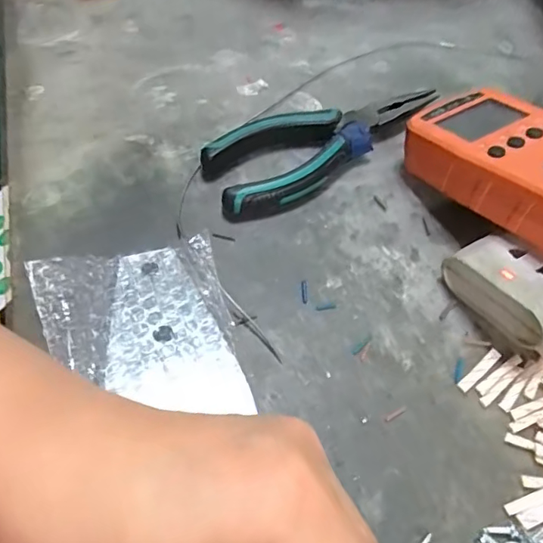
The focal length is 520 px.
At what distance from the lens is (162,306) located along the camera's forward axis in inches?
9.68

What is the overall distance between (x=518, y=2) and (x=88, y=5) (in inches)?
12.96

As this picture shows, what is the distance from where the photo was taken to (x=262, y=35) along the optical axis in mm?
375

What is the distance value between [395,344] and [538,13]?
0.305m

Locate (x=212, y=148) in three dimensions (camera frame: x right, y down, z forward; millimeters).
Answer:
(-34, -71, 297)

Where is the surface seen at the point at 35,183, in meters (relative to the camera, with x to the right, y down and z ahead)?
(-0.136, -0.051, 0.296)

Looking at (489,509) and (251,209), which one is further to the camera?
(251,209)

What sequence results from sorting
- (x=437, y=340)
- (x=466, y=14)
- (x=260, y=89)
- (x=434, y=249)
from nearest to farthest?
(x=437, y=340) → (x=434, y=249) → (x=260, y=89) → (x=466, y=14)

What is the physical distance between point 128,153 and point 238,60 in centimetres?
10.9

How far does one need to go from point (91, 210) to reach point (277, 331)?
0.413ft

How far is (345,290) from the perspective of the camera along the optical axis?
0.277 meters

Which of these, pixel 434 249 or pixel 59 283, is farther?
pixel 434 249

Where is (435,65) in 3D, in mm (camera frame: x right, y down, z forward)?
(119, -149, 372)

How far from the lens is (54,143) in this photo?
31.2 cm

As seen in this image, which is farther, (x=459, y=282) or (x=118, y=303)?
(x=459, y=282)

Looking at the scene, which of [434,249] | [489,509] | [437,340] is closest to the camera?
[489,509]

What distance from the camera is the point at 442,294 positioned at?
280 mm

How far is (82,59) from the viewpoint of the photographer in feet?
1.150

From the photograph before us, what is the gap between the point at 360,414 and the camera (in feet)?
0.803

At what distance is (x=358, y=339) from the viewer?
26.3cm

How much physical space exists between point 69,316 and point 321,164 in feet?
0.525

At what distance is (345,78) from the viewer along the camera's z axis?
0.358 meters

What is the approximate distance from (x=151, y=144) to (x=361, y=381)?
0.190 meters
